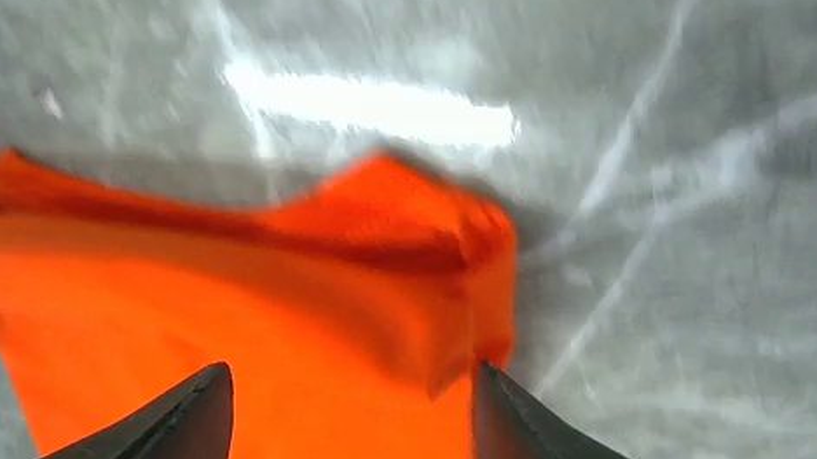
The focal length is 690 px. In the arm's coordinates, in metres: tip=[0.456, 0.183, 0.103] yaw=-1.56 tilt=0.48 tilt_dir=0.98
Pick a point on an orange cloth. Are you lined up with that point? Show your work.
Orange cloth: at (351, 301)
Going straight down, the gripper lands at: (459, 225)
Offset right in the image ≈ -0.020 m
Offset up in the image ≈ -0.013 m
Image right, in the arm's axes = (cos(yaw), sin(yaw)) = (cos(-1.56), sin(-1.56)) = (0.011, -1.000)
Image up, in the arm's axes = (-sin(yaw), cos(yaw)) = (1.000, 0.011)
Move = offset right · image right + offset up · image up = -0.020 · (0.011, -1.000) + (-0.013) · (1.000, 0.011) = (-0.013, 0.020) m
Target = tip + move = (0.456, 0.183) + (-0.013, 0.020) = (0.443, 0.203) m
Distance to move = √((-0.013)² + 0.020²) = 0.024 m
Lined up (within 0.02 m)? 0.024 ≥ 0.02, so no
